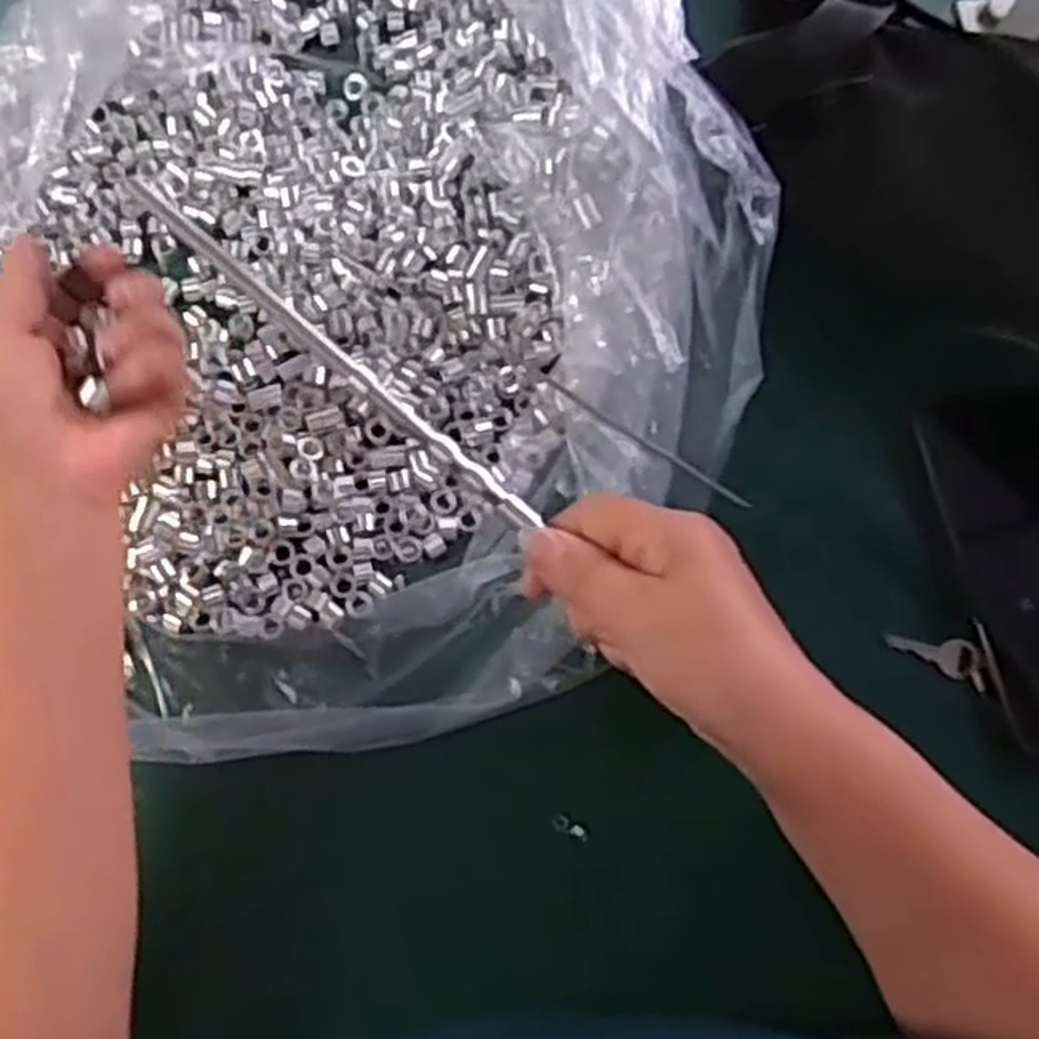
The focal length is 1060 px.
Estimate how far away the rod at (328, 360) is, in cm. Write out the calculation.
Endpoints: (133, 188), (539, 530)
Real size ≈ 20.7 cm
Apparent size = √((539 − 133)² + (530 − 188)²) = 531 px
Distance = focal length × real size / apparent size = 1060 × 20.7 / 531 = 41.3 cm
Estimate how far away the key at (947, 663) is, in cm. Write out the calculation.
Endpoints: (885, 636), (989, 682)
Real size ≈ 5.0 cm
Apparent size = √((989 − 885)² + (682 − 636)²) = 114 px
Distance = focal length × real size / apparent size = 1060 × 5.0 / 114 = 46.5 cm
